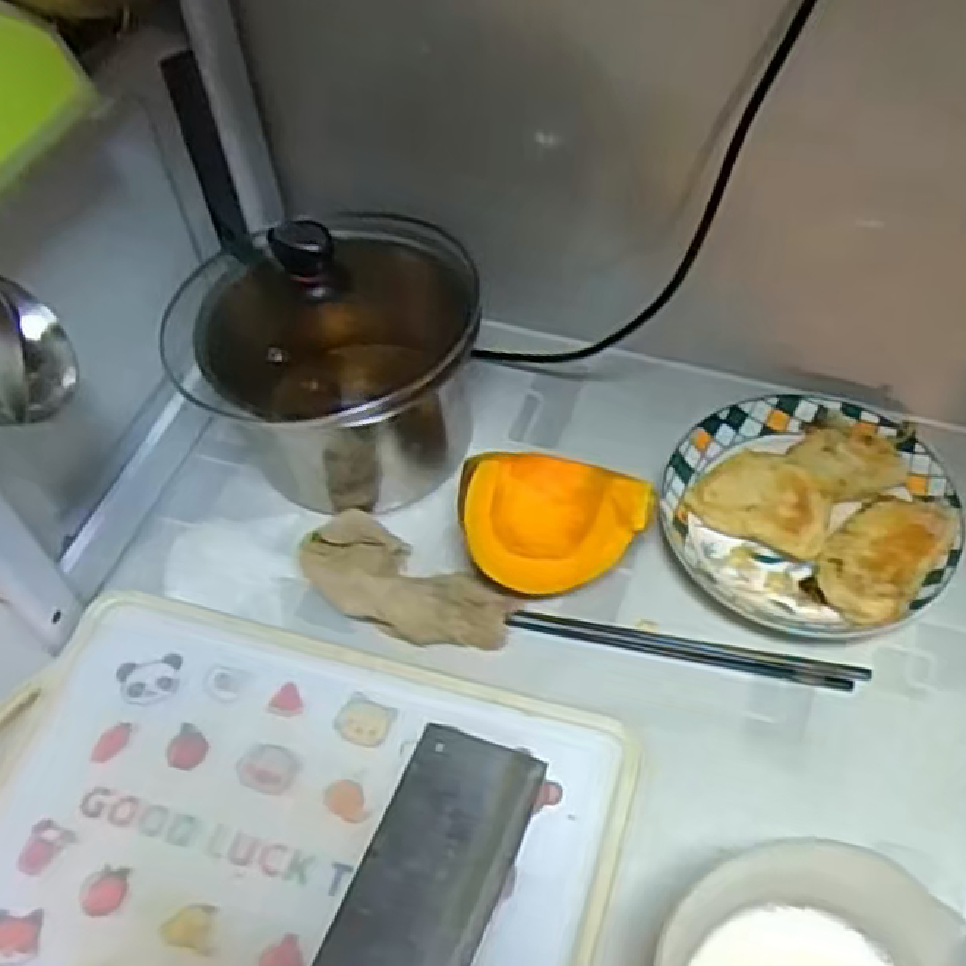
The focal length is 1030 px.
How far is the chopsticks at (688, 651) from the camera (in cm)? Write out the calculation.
Edge pixels: (509, 616), (865, 682)
Physical size: about 24.2 cm
Size in the image = sqrt((865 - 509)^2 + (682 - 616)^2) = 362 px
Distance = focal length * physical size / size in the image = 1030 * 24.2 / 362 = 68.9 cm
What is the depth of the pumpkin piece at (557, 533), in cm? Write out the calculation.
Edge pixels: (457, 514), (654, 514)
Physical size: about 13.4 cm
Size in the image = 654 - 457 = 197 px
Distance = focal length * physical size / size in the image = 1030 * 13.4 / 197 = 70.1 cm
